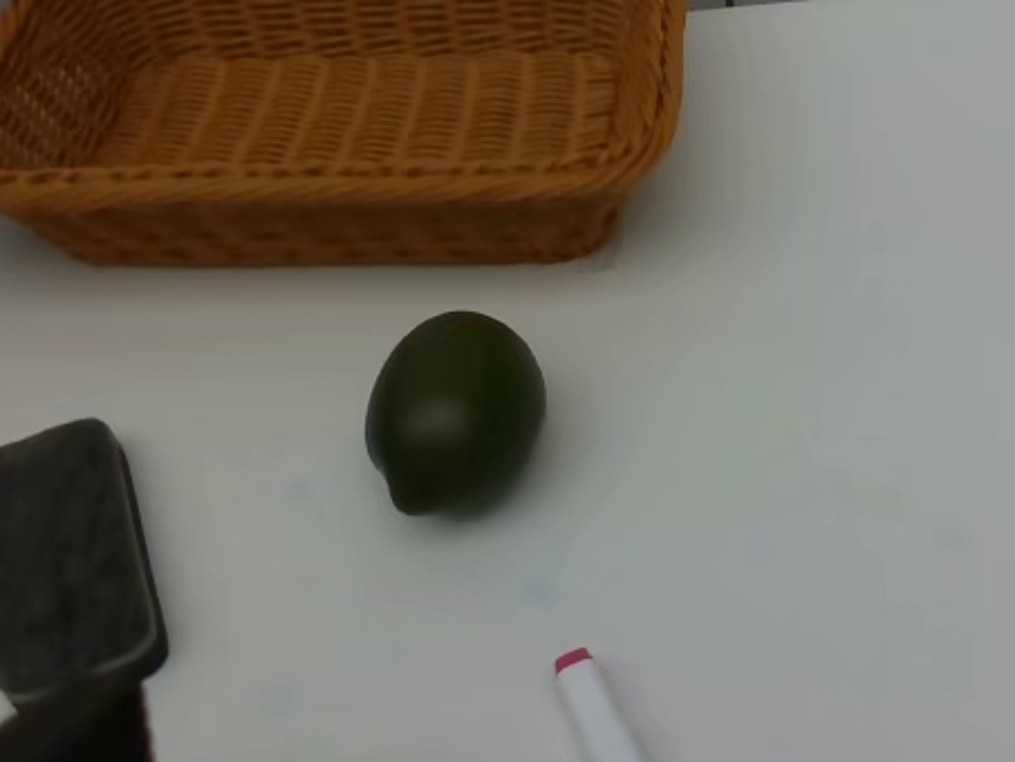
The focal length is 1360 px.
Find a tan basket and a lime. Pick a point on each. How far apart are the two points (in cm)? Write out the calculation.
Tan basket: pixel (310, 216), depth ~ 52.8 cm
Lime: pixel (455, 411), depth ~ 43.8 cm
Gap across the image ~ 9.9 cm
Depth gap = 52.8 - 43.8 = 9.0 cm
Straight-line distance = sqrt(gap across the image**2 + depth gap**2) = sqrt(9.9**2 + 9.0**2) = 13.4 cm
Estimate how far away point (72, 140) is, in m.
0.612
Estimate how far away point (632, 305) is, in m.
0.536
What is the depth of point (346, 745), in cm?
41.4
